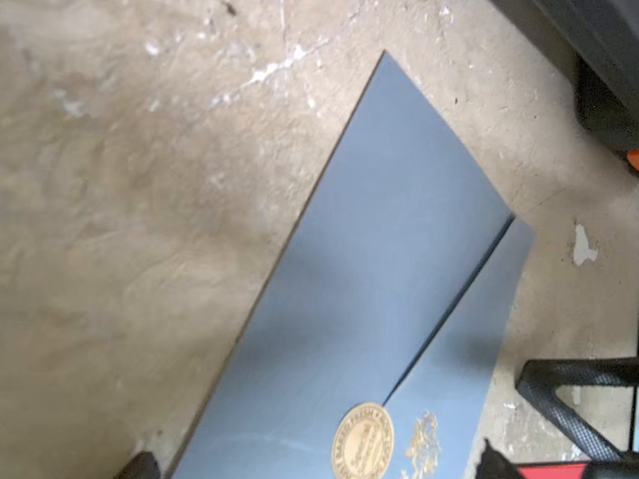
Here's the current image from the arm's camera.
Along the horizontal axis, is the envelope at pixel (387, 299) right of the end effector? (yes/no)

Yes

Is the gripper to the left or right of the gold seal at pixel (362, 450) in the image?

Left

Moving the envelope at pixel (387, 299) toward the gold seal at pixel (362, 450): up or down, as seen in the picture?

Down

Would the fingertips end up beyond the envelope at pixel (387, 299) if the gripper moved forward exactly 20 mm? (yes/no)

No

